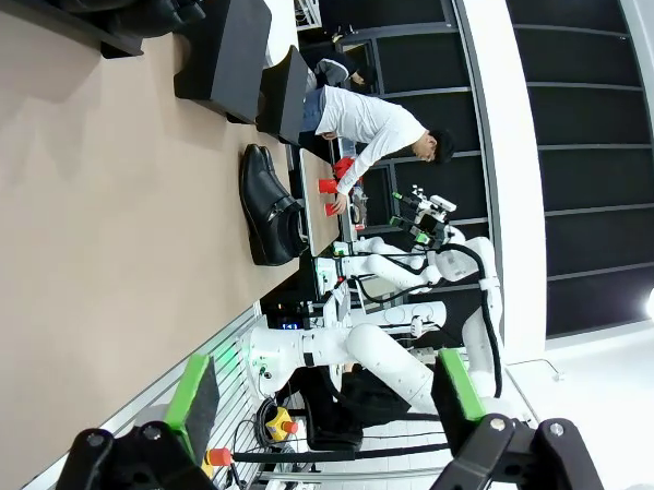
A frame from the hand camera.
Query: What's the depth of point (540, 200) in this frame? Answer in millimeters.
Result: 3796 millimeters
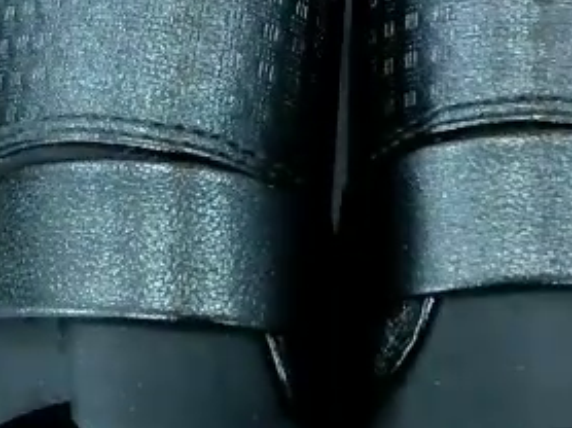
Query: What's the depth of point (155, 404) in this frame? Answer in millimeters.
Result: 97 millimeters
